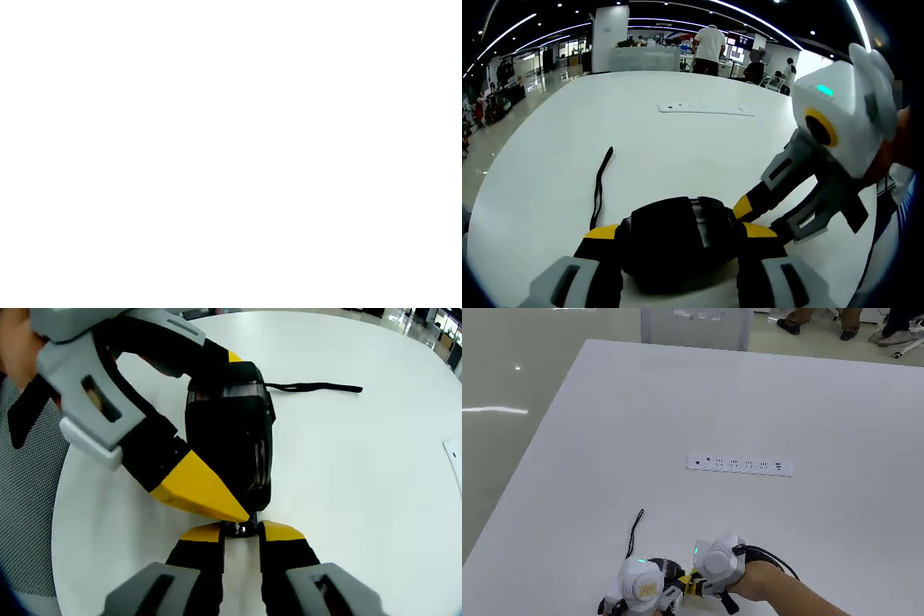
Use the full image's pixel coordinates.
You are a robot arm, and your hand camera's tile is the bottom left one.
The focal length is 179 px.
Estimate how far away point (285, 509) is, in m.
0.125
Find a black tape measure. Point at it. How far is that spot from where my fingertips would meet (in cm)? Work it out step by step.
Where the fingertips would meet: pixel (246, 520), depth ≈ 12.5 cm
Black tape measure: pixel (229, 432), depth ≈ 8.0 cm
Ahead = object depth - fingertip depth = 8.0 - 12.5 = -4.5 cm
Right of the fingertips ≈ -1.0 cm
Down from the fingertips ≈ -6.5 cm
Straight-line distance = sqrt(ahead^2 + right^2 + down^2) = sqrt((-4.5)^2 + (-1.0)^2 + (-6.5)^2) = 8.0 cm
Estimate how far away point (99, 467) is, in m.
0.157
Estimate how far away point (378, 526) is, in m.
0.103
